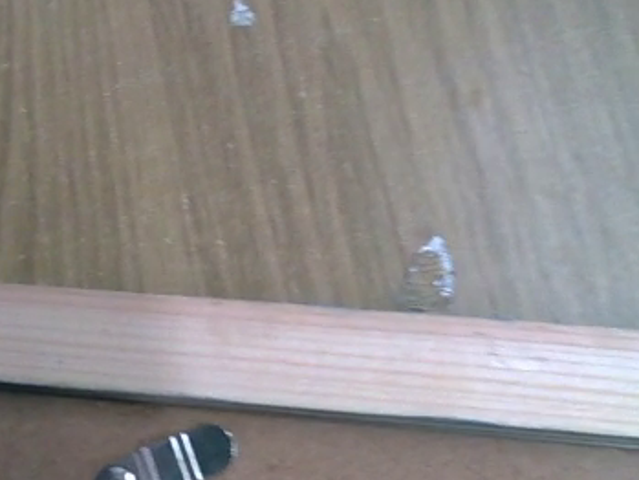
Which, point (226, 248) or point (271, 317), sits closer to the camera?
point (271, 317)

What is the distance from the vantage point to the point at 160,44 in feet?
0.440

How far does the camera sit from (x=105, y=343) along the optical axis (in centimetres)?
10.1

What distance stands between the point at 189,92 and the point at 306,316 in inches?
2.06

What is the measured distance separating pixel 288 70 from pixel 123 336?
0.058 meters

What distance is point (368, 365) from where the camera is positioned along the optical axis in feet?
0.328

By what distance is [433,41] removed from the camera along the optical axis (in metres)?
0.134

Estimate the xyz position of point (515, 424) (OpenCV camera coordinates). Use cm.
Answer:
(2.6, 2.5, 9.8)

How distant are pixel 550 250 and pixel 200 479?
6.8 cm

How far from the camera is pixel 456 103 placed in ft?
0.428

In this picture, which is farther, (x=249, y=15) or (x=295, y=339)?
(x=249, y=15)

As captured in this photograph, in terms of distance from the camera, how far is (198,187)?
12.7 cm

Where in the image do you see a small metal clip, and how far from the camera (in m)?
(162,464), 0.105 m

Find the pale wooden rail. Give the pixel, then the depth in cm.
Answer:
(207, 347), 10.1 cm

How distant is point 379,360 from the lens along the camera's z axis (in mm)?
100

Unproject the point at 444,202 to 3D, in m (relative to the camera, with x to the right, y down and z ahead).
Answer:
(0.021, -0.006, 0.126)

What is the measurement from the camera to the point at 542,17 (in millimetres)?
135
